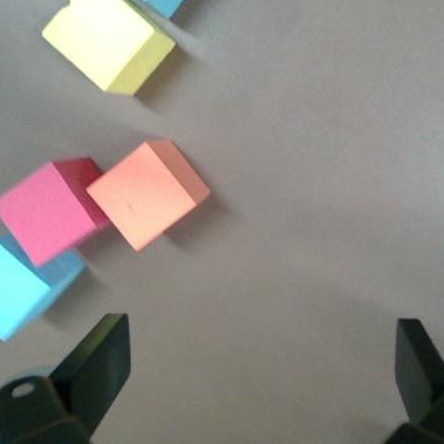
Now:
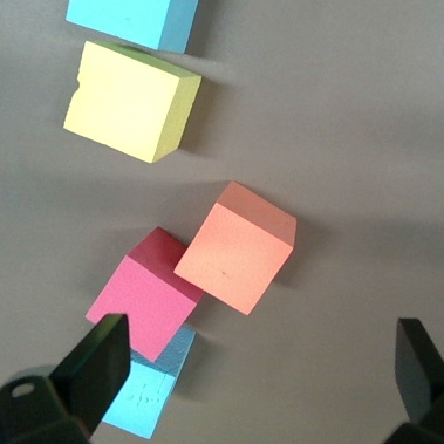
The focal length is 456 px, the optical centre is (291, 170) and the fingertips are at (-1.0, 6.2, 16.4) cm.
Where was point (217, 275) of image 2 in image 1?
[123, 206]
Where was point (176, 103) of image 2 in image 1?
[144, 51]
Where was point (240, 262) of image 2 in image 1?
[146, 201]
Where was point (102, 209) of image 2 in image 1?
[45, 122]
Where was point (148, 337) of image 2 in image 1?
[40, 242]
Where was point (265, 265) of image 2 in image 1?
[167, 210]
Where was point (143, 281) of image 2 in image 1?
[56, 189]
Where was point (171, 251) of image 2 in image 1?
[91, 176]
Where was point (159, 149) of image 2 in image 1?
[116, 83]
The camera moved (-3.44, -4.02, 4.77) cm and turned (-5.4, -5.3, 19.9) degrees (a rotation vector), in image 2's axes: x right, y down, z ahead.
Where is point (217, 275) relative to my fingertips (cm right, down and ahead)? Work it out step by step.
In image 1: (123, 206)
Lens distortion: small
Corrected for the turn = (123, 206) rotated by (5.4, 5.3, -19.9) degrees = (184, 209)
Shift in y = 209 - 275 = -66 px
Pixels from centre = 209 - 170 = 39 px
Depth = (focal length × move down - pixels from centre × move ahead) / shift = (456 × (-4.02) - 39 × 4.77) / (-66) = (-1833.12 - 186.03) / (-66) = -2019.15 / (-66) = 30.6 cm
Right of the camera = (x - centre x) × depth / focal length = (217 - 291) × 30.6 / 456 = -5.0 cm
Down from the camera = (y - centre y) × depth / focal length = (275 - 170) × 30.6 / 456 = 7.0 cm
From the fingertips = (right, down, depth) - fingertips = (-5.0, 7.0, 30.6) - (-1.0, 6.2, 16.4) = (-4.0, 0.8, 14.2) cm
Between the fingers? no
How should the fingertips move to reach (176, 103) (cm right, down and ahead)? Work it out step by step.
In image 1: (144, 51)
Lens distortion: small
Corrected for the turn = (144, 51) rotated by (5.4, 5.3, -19.9) degrees = (147, 59)
Shift in y = 59 - 103 = -44 px
Pixels from centre = 59 - 170 = -111 px
Depth = (focal length × move down - pixels from centre × move ahead) / shift = (456 × (-4.02) - (-111) × 4.77) / (-44) = (-1833.12 - (-529.47)) / (-44) = -1303.65 / (-44) = 29.6 cm
Right of the camera = (x - centre x) × depth / focal length = (176 - 291) × 29.6 / 456 = -7.5 cm
Down from the camera = (y - centre y) × depth / focal length = (103 - 170) × 29.6 / 456 = -4.3 cm
From the fingertips = (right, down, depth) - fingertips = (-7.5, -4.3, 29.6) - (-1.0, 6.2, 16.4) = (-6.5, -10.5, 13.2) cm
Between the fingers? no
